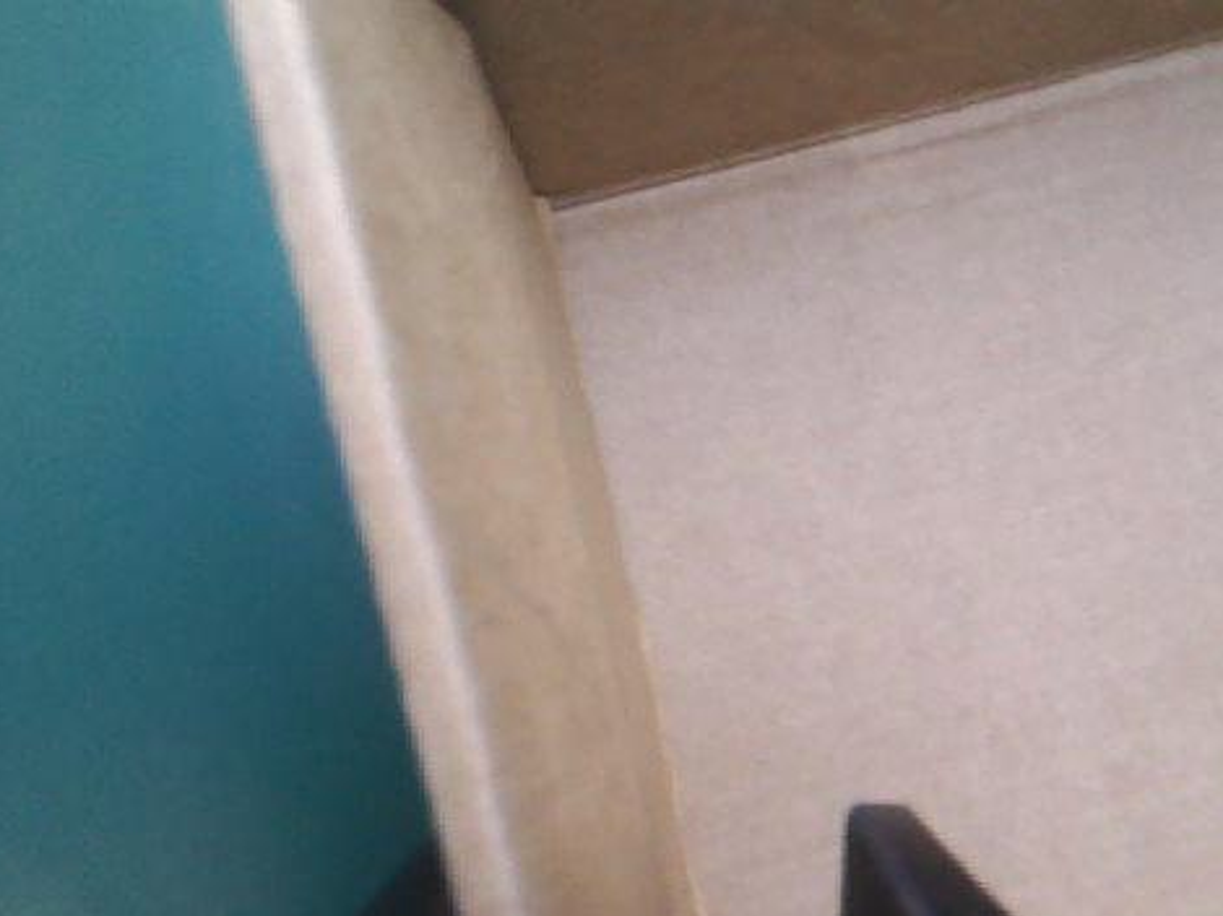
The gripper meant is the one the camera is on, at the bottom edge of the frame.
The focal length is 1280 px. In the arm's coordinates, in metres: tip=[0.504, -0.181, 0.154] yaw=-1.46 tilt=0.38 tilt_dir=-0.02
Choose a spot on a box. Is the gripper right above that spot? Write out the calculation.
Box: at (974, 415)
Spot straight below the gripper: (667, 800)
Gap right in the image ~ 0.043 m
Gap up in the image ~ 0.052 m
Image right, in the arm's axes = (cos(yaw), sin(yaw)) = (cos(-1.46), sin(-1.46)) = (0.111, -0.994)
Image up, in the arm's axes = (-sin(yaw), cos(yaw)) = (0.994, 0.111)
Move = gap right * image right + gap up * image up = 0.043 * (0.111, -0.994) + 0.052 * (0.994, 0.111) = (0.056, -0.037) m
Target = tip + move = (0.504, -0.181) + (0.056, -0.037) = (0.560, -0.218) m
Distance to move = sqrt(0.056**2 + (-0.037)**2) = 0.067 m
Lined up (within 0.02 m)? 0.067 >= 0.02, so no
